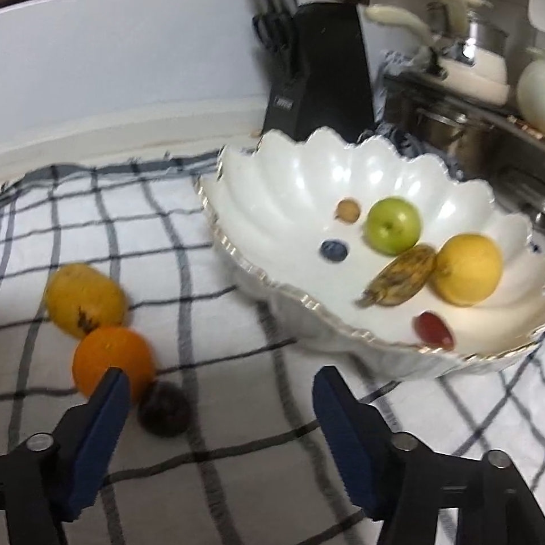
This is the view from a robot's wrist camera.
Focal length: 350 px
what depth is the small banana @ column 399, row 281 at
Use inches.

Close to 8.3 in.

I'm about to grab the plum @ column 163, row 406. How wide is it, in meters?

That'd be about 0.027 m.

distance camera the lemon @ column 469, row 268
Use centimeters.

The lemon @ column 469, row 268 sits about 19.9 cm away.

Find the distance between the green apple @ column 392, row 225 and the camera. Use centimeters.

It's roughly 25.1 cm from the lens.

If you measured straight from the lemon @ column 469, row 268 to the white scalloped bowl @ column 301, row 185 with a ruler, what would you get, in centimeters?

Roughly 17.9 cm.

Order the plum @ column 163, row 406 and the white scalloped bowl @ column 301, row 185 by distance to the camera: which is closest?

Should be the plum.

